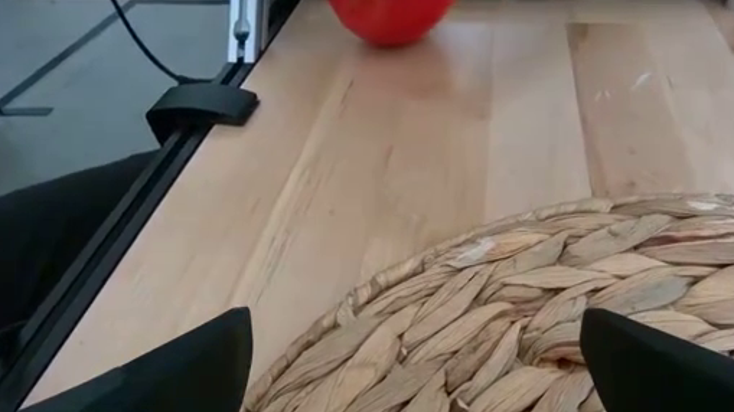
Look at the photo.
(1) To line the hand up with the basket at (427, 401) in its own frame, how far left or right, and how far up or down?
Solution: 0.3 centimeters to the right, then 3.5 centimeters down.
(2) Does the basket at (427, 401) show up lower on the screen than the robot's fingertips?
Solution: Yes.
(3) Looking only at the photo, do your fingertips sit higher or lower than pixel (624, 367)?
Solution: Higher.
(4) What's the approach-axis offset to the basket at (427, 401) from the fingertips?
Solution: 1.5 centimeters.
